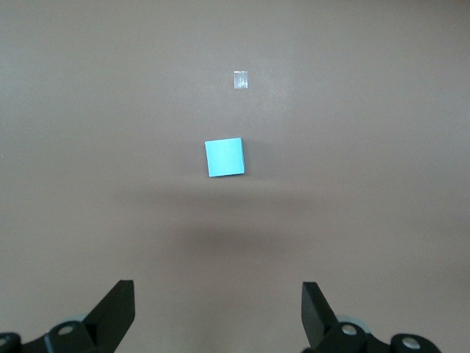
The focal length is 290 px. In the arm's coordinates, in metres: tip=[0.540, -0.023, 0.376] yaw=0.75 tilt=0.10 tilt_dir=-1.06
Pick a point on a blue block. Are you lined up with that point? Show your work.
Blue block: at (225, 161)
Where the gripper would land: (236, 175)
Offset right in the image ≈ -0.018 m
Offset up in the image ≈ 0.029 m
Image right, in the arm's axes = (cos(yaw), sin(yaw)) = (cos(0.75), sin(0.75)) = (0.732, 0.682)
Image up, in the arm's axes = (-sin(yaw), cos(yaw)) = (-0.682, 0.732)
Move = offset right × image right + offset up × image up = -0.018 × (0.732, 0.682) + 0.029 × (-0.682, 0.732) = (-0.033, 0.009) m
Target = tip + move = (0.540, -0.023) + (-0.033, 0.009) = (0.507, -0.014) m
Length of the move = √((-0.033)² + 0.009²) = 0.034 m
Lined up (within 0.02 m)? 0.034 ≥ 0.02, so no
